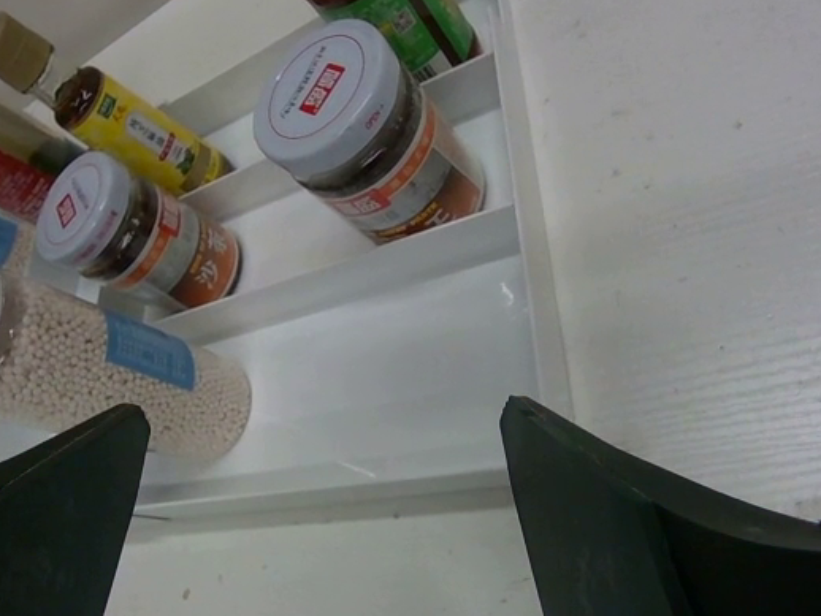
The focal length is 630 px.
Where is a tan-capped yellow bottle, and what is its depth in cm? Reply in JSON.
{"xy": [99, 110], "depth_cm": 32.4}
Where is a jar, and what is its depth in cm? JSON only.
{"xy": [343, 117], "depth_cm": 21.8}
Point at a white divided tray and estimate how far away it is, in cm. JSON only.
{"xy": [384, 355], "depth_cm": 29.2}
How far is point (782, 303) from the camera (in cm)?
20.8
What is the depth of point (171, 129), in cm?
35.9
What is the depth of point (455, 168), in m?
0.26
